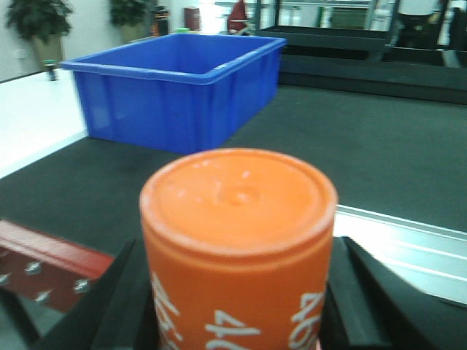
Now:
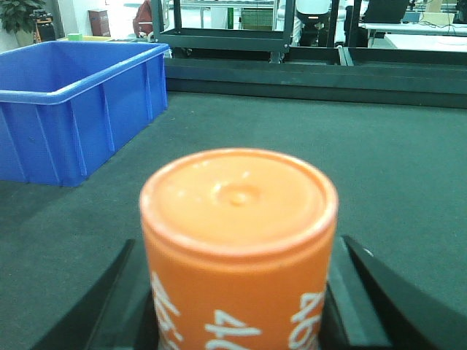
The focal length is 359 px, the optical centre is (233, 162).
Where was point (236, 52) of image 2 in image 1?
[332, 51]
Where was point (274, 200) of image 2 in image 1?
moved
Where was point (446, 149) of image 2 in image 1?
out of view
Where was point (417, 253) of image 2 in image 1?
out of view
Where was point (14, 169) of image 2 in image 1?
[157, 138]
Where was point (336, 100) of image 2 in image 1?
[445, 102]
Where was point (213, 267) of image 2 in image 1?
moved
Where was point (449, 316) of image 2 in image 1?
on the gripper
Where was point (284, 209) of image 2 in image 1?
moved
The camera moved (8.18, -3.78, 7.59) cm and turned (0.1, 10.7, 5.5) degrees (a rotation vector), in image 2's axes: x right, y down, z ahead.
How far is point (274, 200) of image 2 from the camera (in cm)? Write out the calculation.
Same point in image 1: it moved, so can't triangulate
Depth by eye ≈ 8.1 cm
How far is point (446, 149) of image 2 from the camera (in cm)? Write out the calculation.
Same point in image 1: out of view, so can't triangulate
Depth by eye ≈ 74.4 cm
